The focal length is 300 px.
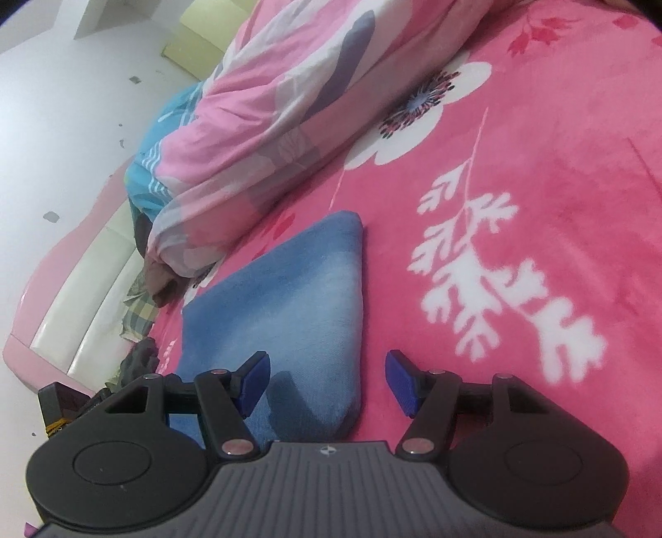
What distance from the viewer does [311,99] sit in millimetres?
359

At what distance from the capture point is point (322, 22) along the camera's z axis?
35.0 centimetres

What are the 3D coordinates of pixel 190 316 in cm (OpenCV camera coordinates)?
(-15.2, 3.5, 31.5)

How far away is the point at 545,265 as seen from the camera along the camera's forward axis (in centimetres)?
11.2

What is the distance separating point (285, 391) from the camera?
0.16 m

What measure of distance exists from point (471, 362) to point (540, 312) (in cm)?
3.6

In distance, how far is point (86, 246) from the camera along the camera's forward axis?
3.476 feet

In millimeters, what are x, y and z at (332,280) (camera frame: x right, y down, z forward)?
(2, -2, 210)

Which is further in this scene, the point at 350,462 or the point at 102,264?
the point at 102,264

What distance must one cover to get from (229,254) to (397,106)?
0.46 meters

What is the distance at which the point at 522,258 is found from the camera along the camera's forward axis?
12.4 centimetres

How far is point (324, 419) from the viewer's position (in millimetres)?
138

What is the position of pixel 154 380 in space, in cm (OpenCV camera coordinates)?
(-5.3, 2.9, 8.0)

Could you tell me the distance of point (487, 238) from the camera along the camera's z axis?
14.9 centimetres

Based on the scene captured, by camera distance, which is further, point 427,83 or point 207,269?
point 207,269

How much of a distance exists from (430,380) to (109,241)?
144.5 centimetres

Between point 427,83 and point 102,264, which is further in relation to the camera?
point 102,264

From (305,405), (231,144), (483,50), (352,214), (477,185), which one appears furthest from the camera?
(231,144)

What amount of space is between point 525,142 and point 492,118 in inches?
2.56

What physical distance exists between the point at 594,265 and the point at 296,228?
36.3 cm

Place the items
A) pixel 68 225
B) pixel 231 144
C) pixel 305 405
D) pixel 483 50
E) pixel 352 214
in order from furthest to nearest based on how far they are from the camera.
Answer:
pixel 68 225, pixel 231 144, pixel 483 50, pixel 352 214, pixel 305 405

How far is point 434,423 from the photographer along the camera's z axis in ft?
0.22

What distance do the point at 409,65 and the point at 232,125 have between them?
272 mm
